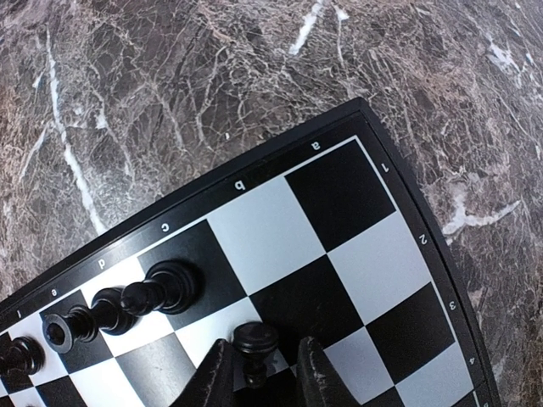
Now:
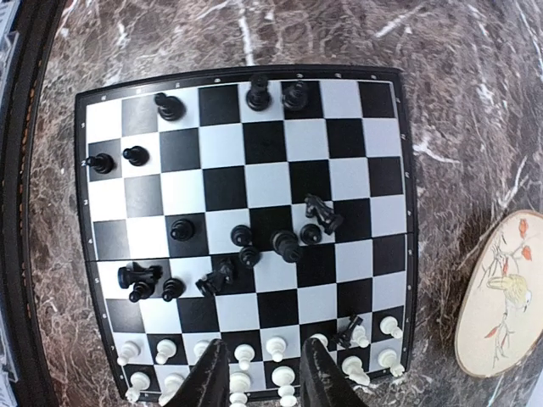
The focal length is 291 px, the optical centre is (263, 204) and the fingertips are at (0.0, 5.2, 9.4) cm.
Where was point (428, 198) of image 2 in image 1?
[494, 297]
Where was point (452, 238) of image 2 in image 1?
[540, 322]
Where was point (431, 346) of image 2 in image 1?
out of view
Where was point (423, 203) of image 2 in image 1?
[487, 310]
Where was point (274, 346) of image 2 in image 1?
out of view
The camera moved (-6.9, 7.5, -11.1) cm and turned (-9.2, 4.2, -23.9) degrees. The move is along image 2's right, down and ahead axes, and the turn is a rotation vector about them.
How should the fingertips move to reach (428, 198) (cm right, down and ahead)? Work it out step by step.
Match in image 1: (494, 297)
Lens distortion: too large to triangulate
Depth ≈ 23.8 cm
Right of the camera ≈ 15.2 cm
Down from the camera ≈ -0.5 cm
From the fingertips = (right, down, depth) − fingertips = (15.2, -0.5, 23.8) − (0.0, 5.2, 9.4) = (15.2, -5.7, 14.4) cm
Would the fingertips close on that exact spot? no
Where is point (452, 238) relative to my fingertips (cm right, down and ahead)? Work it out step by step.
Match in image 1: (540, 322)
Lens distortion: too large to triangulate
Depth ≈ 24.2 cm
Right of the camera ≈ 18.4 cm
Down from the camera ≈ 3.4 cm
From the fingertips = (right, down, depth) − fingertips = (18.4, 3.4, 24.2) − (0.0, 5.2, 9.4) = (18.4, -1.8, 14.8) cm
Would the fingertips close on that exact spot? no
